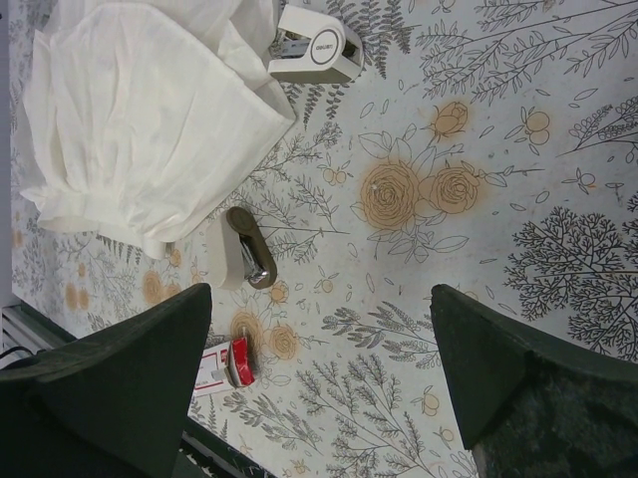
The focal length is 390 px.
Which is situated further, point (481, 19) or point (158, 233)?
point (158, 233)

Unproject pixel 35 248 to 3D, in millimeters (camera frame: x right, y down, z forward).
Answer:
(-459, 8, 616)

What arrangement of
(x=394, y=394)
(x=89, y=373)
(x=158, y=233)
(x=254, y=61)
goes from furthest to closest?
(x=158, y=233) → (x=254, y=61) → (x=394, y=394) → (x=89, y=373)

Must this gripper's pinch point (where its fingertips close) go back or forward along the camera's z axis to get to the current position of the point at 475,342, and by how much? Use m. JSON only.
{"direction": "back", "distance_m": 0.044}

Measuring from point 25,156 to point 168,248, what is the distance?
0.356 meters

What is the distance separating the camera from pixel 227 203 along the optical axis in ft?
1.087

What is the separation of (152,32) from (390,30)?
0.641 ft

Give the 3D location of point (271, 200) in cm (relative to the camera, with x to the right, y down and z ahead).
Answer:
(-3.9, -3.3, 30.2)

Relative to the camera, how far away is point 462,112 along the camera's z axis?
0.213 meters

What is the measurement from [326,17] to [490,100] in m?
0.110

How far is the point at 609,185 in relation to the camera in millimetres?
176

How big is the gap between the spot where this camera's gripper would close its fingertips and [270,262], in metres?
0.155

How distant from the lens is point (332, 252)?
270mm

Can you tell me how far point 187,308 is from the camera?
4.85 inches

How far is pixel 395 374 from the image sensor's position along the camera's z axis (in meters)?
0.246

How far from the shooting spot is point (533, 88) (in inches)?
7.54

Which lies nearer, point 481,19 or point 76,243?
point 481,19

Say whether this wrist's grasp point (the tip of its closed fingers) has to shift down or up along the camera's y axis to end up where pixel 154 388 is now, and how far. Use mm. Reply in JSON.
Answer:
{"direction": "down", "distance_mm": 19}

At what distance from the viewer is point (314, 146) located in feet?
0.900

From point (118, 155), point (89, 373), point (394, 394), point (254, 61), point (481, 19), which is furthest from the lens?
point (118, 155)

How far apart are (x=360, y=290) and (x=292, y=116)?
0.133 meters

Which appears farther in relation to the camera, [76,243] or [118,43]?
[76,243]

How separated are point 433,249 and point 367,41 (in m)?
0.138

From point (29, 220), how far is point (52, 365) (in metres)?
0.702

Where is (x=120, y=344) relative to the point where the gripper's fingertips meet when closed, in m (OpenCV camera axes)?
(-0.044, 0.004, -0.063)

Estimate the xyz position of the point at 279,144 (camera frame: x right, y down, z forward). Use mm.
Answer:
(-32, -74, 294)

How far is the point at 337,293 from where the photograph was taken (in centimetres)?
26.9
